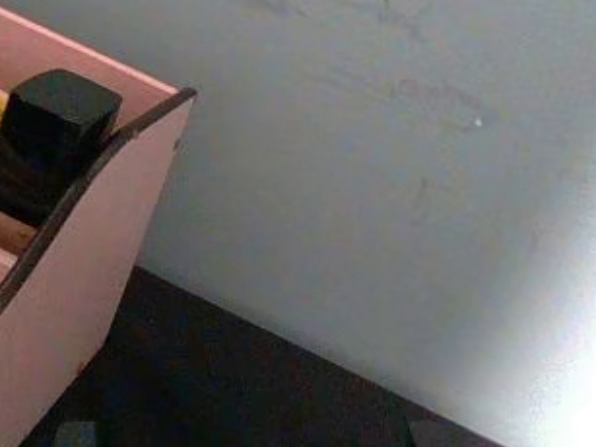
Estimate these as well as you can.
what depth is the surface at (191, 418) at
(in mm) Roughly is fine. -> 346
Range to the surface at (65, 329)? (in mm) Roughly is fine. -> 281
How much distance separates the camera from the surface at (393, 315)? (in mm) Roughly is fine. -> 438
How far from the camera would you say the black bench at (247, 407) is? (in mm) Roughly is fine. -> 371
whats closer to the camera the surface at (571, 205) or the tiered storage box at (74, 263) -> tiered storage box at (74, 263)
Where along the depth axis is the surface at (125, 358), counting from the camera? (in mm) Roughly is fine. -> 363
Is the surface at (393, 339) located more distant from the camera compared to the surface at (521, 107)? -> Yes
